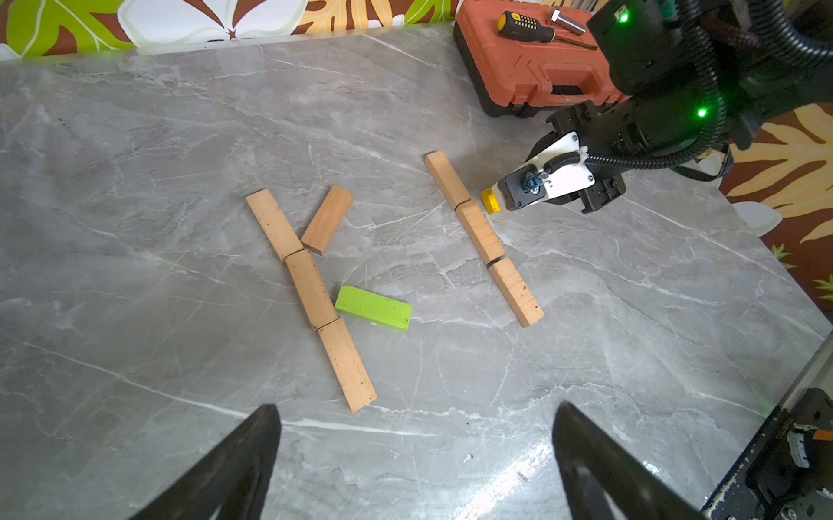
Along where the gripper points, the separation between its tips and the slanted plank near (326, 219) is 23.5cm.
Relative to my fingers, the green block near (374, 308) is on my left.
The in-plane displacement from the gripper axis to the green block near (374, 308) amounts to 4.0cm to the left and 8.7cm down.
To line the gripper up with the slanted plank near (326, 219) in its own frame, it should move 9.5cm to the left and 2.1cm down.
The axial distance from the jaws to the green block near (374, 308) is 17.6cm.
